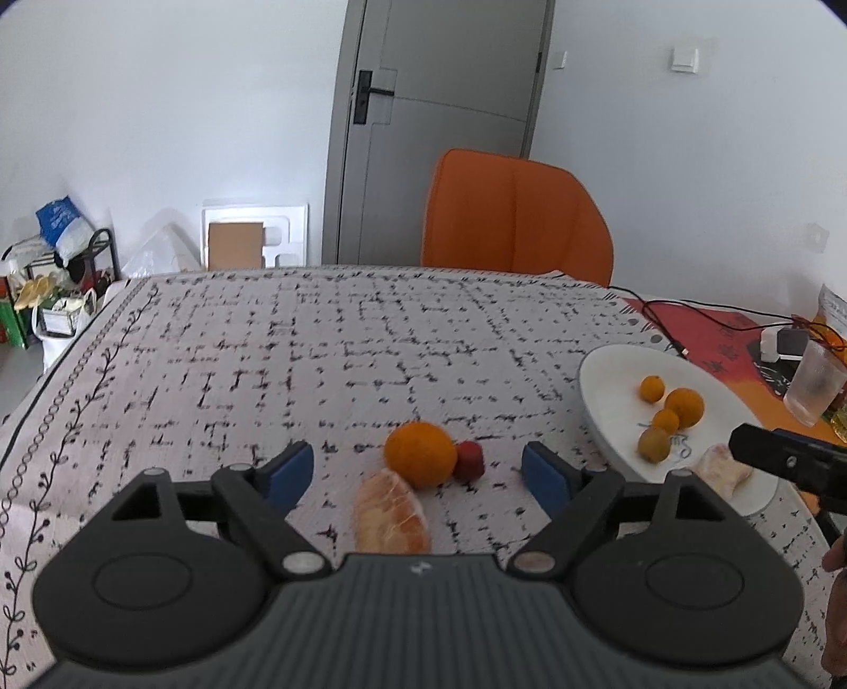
the small orange fruit seen at (419, 450), width
Roughly is fine.

~4 cm.

Estimate the camera's range to the small orange fruit seen at (419, 450). Roughly is fine.

~21 cm.

which is deeper the rack or the plate

The rack.

